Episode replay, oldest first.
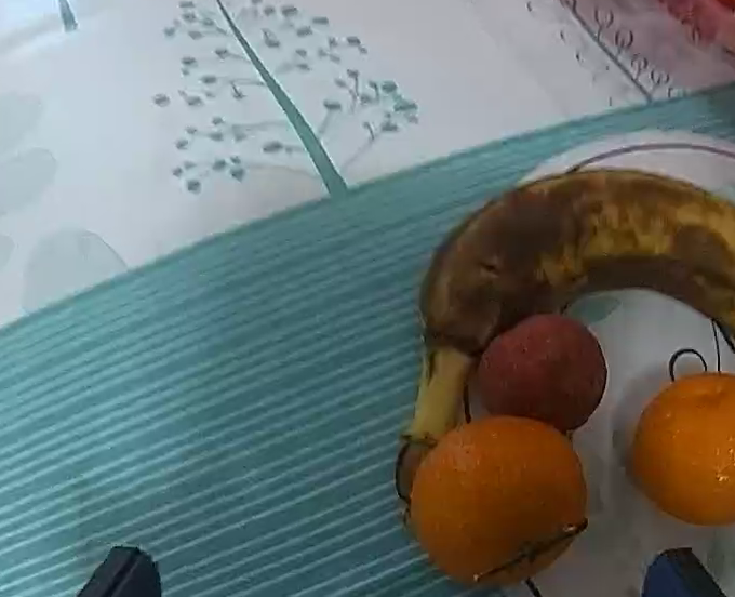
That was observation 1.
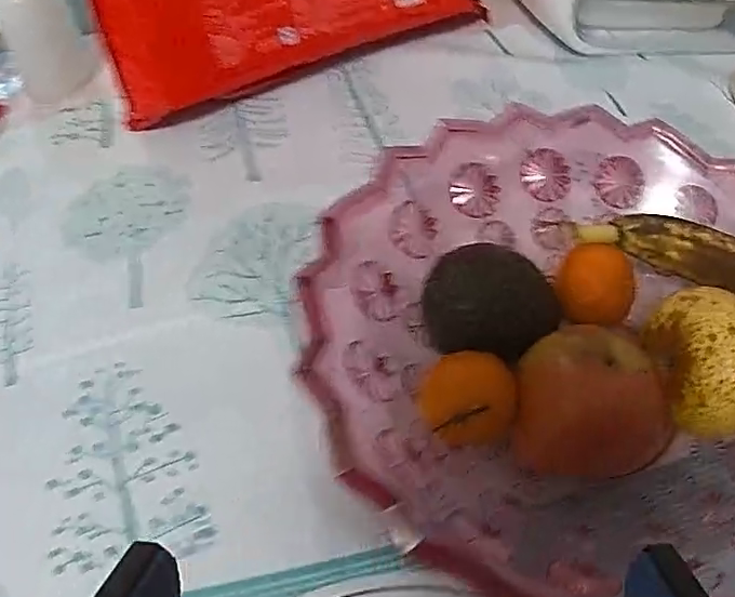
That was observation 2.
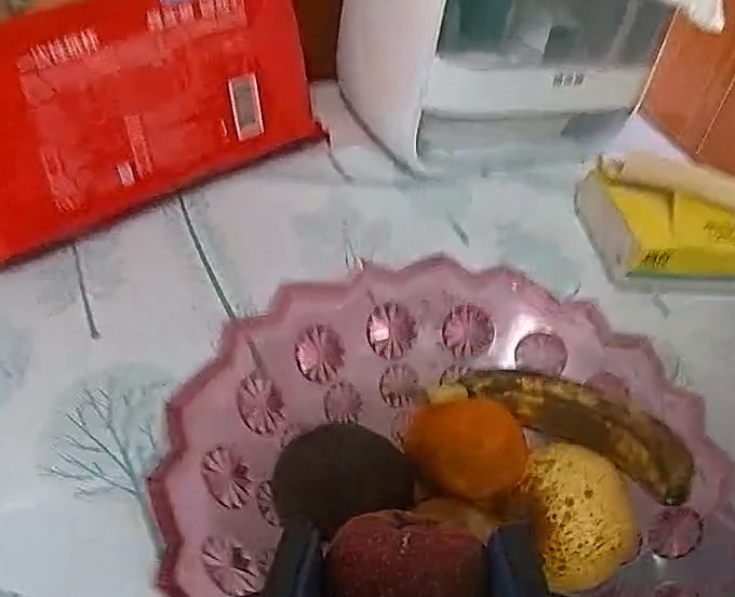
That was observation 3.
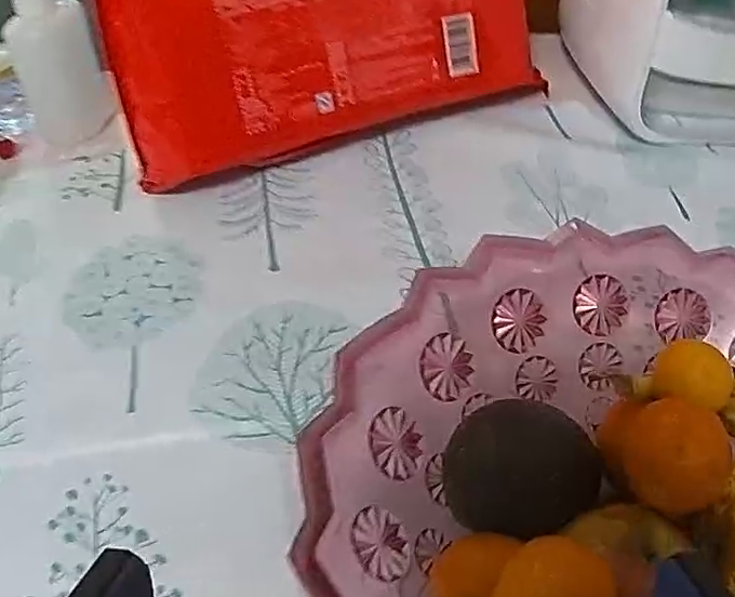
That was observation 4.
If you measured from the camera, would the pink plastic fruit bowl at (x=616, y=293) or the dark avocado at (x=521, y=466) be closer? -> the dark avocado
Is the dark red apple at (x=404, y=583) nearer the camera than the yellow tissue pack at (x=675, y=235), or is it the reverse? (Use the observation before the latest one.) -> the dark red apple
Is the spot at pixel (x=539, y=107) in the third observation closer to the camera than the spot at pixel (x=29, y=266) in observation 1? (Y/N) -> N
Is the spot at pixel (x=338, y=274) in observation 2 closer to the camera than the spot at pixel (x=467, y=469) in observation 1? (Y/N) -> N
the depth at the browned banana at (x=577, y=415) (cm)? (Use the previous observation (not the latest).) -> roughly 31.6 cm
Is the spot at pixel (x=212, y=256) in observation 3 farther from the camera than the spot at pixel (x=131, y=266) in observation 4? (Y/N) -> Y
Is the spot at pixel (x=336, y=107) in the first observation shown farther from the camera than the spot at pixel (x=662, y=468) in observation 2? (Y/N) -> N
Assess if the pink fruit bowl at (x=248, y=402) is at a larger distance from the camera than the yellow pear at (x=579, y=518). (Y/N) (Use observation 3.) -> Y
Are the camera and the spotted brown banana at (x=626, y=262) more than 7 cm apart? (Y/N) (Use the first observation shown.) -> Y
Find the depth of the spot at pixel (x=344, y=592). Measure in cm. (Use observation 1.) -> roughly 15.3 cm
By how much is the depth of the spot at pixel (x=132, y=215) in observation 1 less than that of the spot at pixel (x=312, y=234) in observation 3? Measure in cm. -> 26.9 cm
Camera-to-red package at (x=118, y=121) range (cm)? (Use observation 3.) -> roughly 40.7 cm
